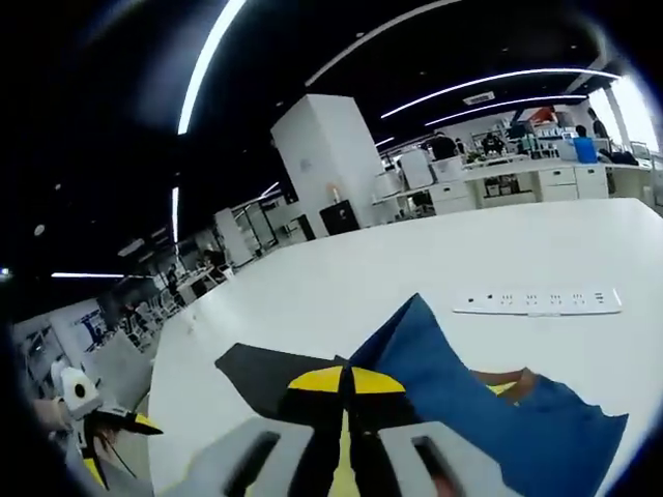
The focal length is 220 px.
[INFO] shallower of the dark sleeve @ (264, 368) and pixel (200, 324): dark sleeve @ (264, 368)
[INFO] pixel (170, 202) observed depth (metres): 3.35
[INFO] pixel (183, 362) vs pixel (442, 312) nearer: pixel (442, 312)
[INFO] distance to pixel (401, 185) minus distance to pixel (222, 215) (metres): -2.90
